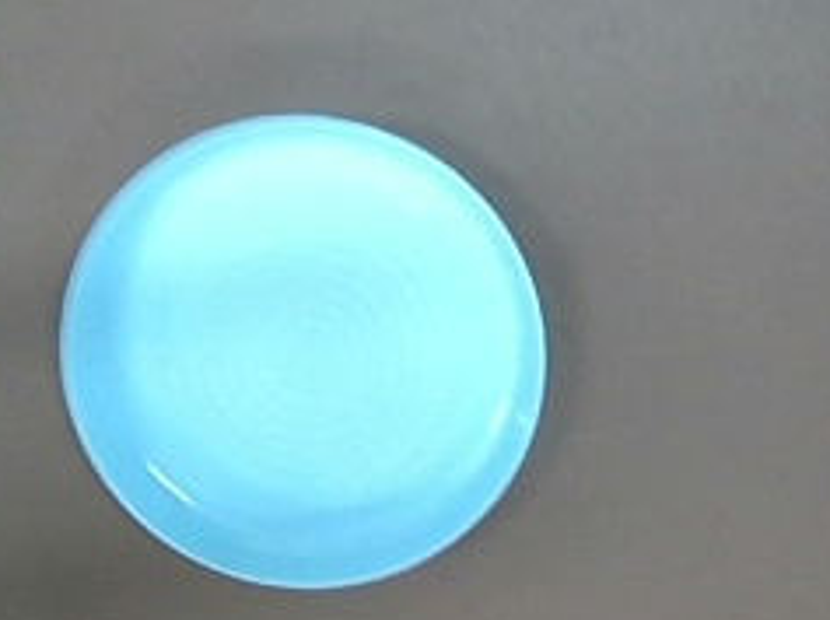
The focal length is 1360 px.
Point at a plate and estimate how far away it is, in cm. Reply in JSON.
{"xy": [302, 348], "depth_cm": 53.3}
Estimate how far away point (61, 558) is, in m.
0.55
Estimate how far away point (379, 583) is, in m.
0.56
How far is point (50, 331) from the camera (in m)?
0.53
